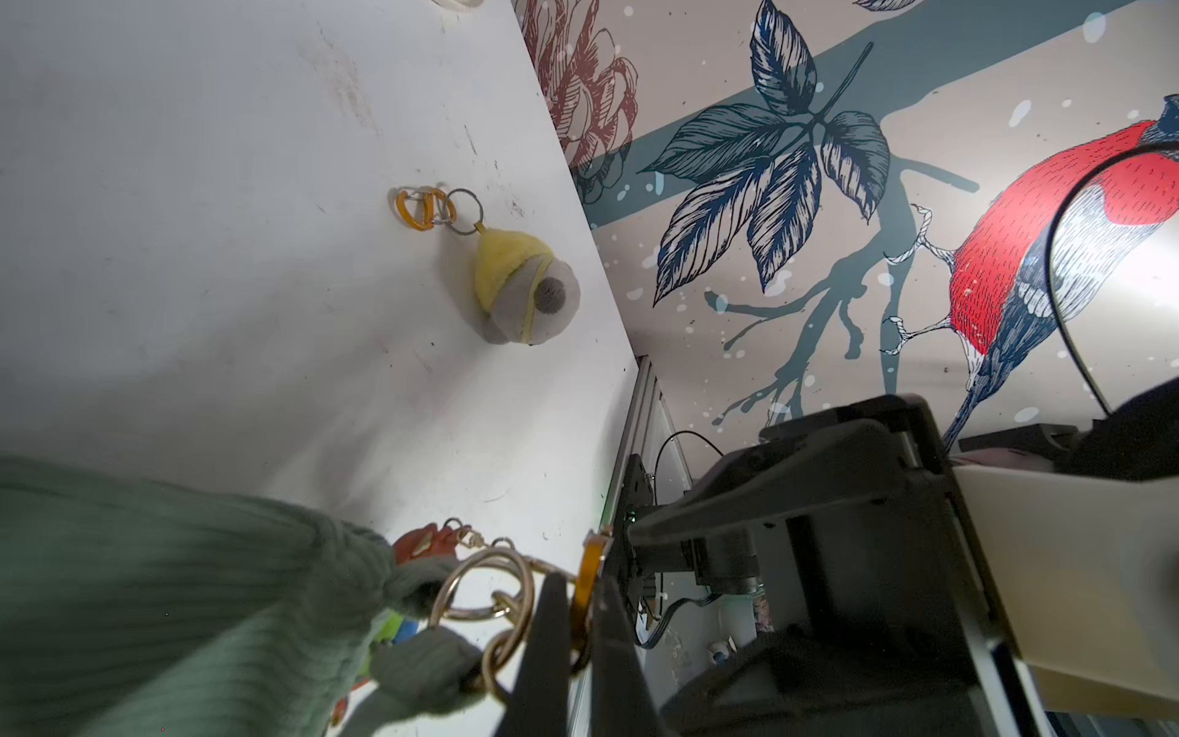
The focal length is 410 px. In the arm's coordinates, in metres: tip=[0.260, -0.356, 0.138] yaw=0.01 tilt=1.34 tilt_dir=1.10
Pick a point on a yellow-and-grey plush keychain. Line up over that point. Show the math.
Yellow-and-grey plush keychain: pixel (523, 293)
Where the gripper would land: (262, 612)
Gap right in the picture ~ 0.067 m
Gap up in the picture ~ 0.169 m
Picture right, in the arm's axes = (cos(yaw), sin(yaw)) = (cos(0.01), sin(0.01)) = (1.000, 0.010)
Picture up, in the arm's axes = (-sin(yaw), cos(yaw)) = (-0.010, 1.000)
Move = gap right * picture right + gap up * picture up = 0.067 * (1.000, 0.010) + 0.169 * (-0.010, 1.000) = (0.065, 0.170) m
Goal = tip + move = (0.260, -0.356) + (0.065, 0.170) = (0.325, -0.186) m
Distance to move = sqrt(0.065**2 + 0.170**2) = 0.182 m
Lined up to begin with (within 0.02 m)? 0.182 >= 0.02, so no
